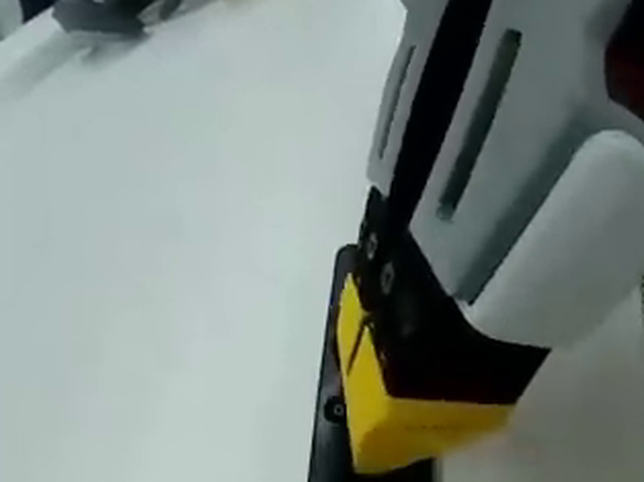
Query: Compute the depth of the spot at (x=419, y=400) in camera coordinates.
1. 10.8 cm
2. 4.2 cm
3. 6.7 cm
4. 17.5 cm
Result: 3
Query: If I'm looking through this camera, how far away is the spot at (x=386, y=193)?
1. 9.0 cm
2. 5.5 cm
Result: 1
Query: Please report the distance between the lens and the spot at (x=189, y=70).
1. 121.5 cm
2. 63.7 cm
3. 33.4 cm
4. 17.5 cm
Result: 3
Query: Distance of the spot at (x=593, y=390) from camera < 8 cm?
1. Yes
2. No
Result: 2
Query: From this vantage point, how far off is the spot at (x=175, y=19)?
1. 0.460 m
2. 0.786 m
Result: 1
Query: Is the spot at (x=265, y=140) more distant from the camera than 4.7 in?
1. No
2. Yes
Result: 2
